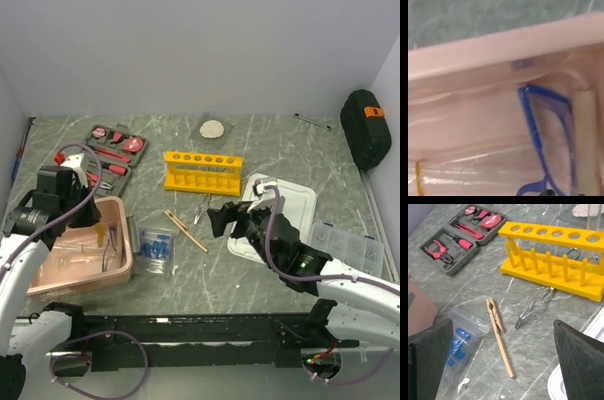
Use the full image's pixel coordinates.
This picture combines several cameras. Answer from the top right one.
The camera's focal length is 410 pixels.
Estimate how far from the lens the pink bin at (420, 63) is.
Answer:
Depth: 16.1 centimetres.
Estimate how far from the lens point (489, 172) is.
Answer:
Depth: 30.1 centimetres.
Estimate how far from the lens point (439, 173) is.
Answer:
Depth: 29.3 centimetres.
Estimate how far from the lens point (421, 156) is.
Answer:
Depth: 30.1 centimetres.
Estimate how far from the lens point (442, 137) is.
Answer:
Depth: 30.1 centimetres.
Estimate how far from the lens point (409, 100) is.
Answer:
Depth: 28.7 centimetres.
